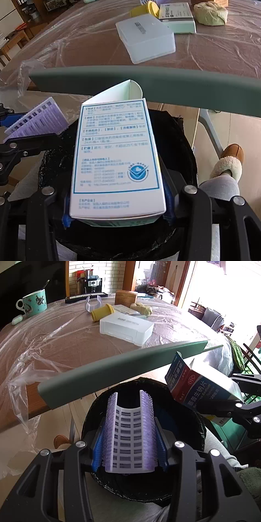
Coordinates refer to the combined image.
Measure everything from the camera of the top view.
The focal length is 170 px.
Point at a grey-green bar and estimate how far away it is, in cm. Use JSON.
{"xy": [155, 89], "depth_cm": 15.1}
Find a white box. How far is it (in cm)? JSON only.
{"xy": [145, 40], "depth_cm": 16.2}
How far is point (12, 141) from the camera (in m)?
0.130
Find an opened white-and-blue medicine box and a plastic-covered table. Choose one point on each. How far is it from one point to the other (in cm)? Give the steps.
Opened white-and-blue medicine box: at (116, 153), depth ≈ 8.8 cm
Plastic-covered table: at (237, 48), depth ≈ 15.4 cm
Difference across the image ≈ 17.7 cm
Depth difference = 15.4 − 8.8 = 6.6 cm
Distance = √(difference across the image² + depth difference²) = √(17.7² + 6.6²) = 18.9 cm
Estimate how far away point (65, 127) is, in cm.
16.6
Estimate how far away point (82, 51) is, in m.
0.238
